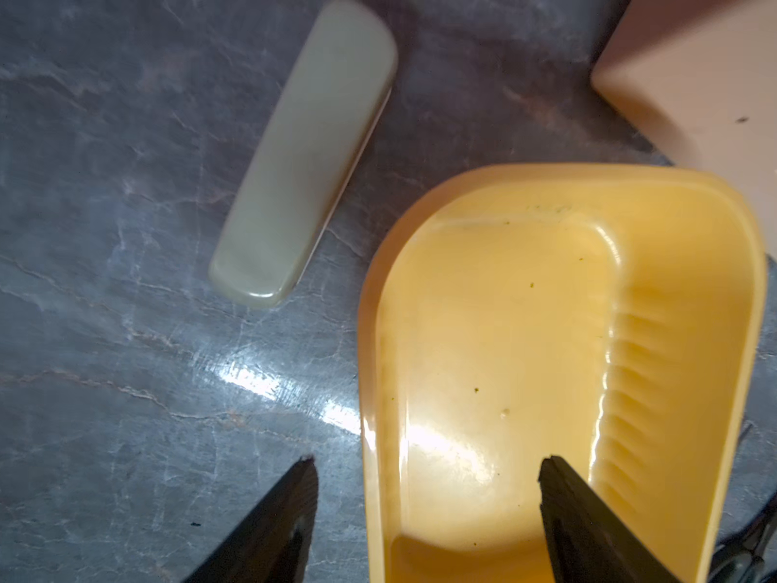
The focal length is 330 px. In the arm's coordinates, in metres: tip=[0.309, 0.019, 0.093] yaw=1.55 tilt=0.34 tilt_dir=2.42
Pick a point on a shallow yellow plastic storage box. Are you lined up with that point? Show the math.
Shallow yellow plastic storage box: at (563, 296)
Spot straight below the gripper: (394, 359)
Error right in the image ≈ 0.097 m
Error up in the image ≈ 0.026 m
Image right, in the arm's axes = (cos(yaw), sin(yaw)) = (cos(1.55), sin(1.55)) = (0.021, 1.000)
Image up, in the arm's axes = (-sin(yaw), cos(yaw)) = (-1.000, 0.021)
Move = error right × image right + error up × image up = 0.097 × (0.021, 1.000) + 0.026 × (-1.000, 0.021) = (-0.024, 0.098) m
Goal = tip + move = (0.309, 0.019) + (-0.024, 0.098) = (0.285, 0.117) m
Length of the move = √((-0.024)² + 0.098²) = 0.101 m
Lined up (within 0.02 m)? 0.101 ≥ 0.02, so no
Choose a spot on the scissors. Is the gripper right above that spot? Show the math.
Scissors: at (738, 565)
Spot straight below the gripper: (394, 359)
Error right in the image ≈ 0.275 m
Error up in the image ≈ -0.194 m
Image right, in the arm's axes = (cos(yaw), sin(yaw)) = (cos(1.55), sin(1.55)) = (0.021, 1.000)
Image up, in the arm's axes = (-sin(yaw), cos(yaw)) = (-1.000, 0.021)
Move = error right × image right + error up × image up = 0.275 × (0.021, 1.000) + (-0.194) × (-1.000, 0.021) = (0.200, 0.271) m
Goal = tip + move = (0.309, 0.019) + (0.200, 0.271) = (0.509, 0.290) m
Length of the move = √(0.200² + 0.271²) = 0.337 m
Lined up (within 0.02 m)? 0.337 ≥ 0.02, so no
